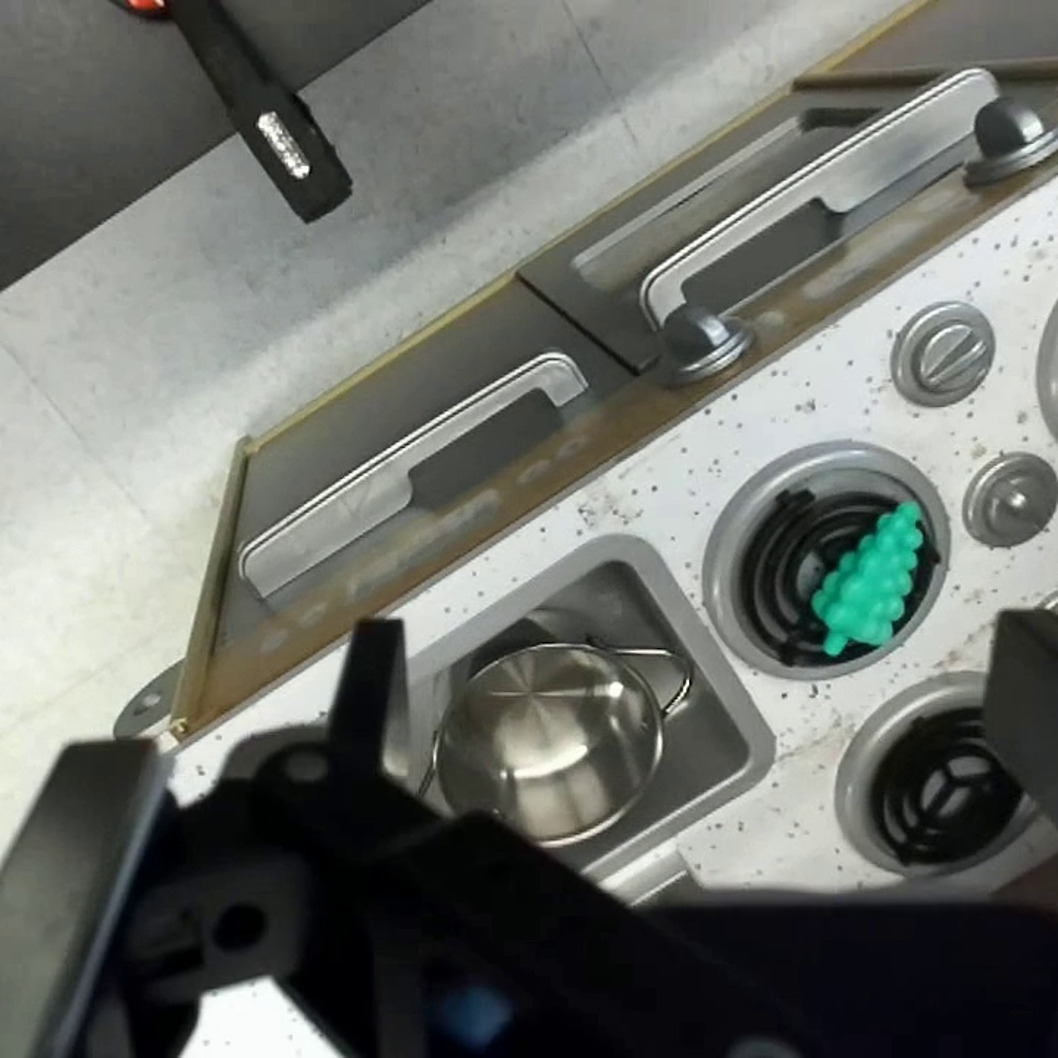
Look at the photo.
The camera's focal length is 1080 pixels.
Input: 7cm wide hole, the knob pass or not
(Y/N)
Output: Y
